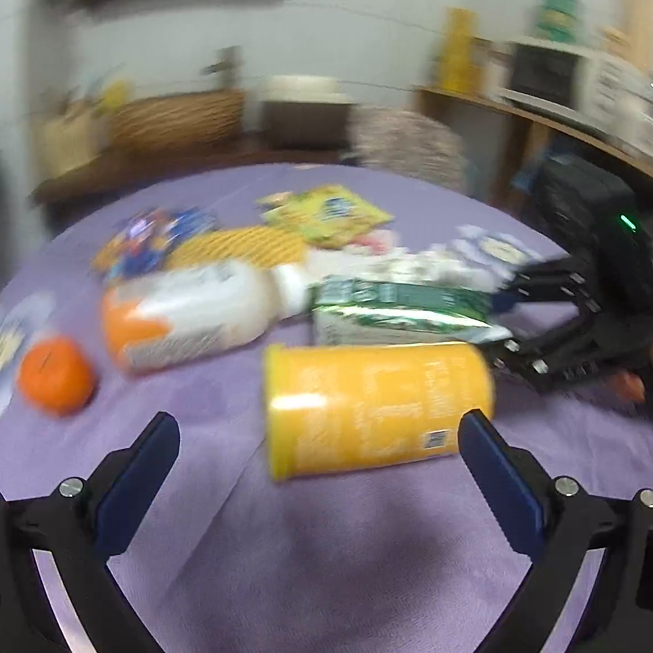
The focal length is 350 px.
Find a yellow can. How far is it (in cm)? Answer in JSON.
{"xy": [375, 407], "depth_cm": 15.0}
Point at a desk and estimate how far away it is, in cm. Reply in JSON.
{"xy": [347, 560], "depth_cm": 14.3}
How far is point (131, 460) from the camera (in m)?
0.078
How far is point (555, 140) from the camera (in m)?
0.718
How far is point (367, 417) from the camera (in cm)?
14.9
